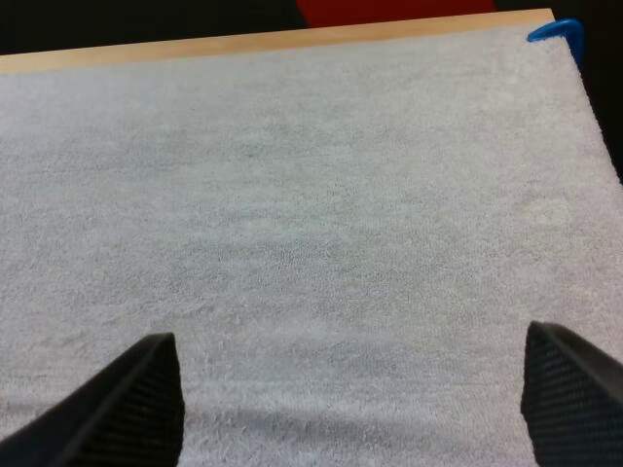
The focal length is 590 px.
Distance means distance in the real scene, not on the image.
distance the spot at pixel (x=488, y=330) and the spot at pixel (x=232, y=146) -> 30.6 centimetres
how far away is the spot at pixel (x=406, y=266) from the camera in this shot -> 41.8 centimetres
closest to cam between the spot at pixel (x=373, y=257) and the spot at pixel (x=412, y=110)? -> the spot at pixel (x=373, y=257)
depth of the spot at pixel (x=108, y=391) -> 8.6 centimetres
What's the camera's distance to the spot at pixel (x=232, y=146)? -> 55.9 centimetres
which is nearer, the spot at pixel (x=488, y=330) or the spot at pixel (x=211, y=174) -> the spot at pixel (x=488, y=330)
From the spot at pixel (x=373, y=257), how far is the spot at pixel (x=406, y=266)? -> 2.6 centimetres
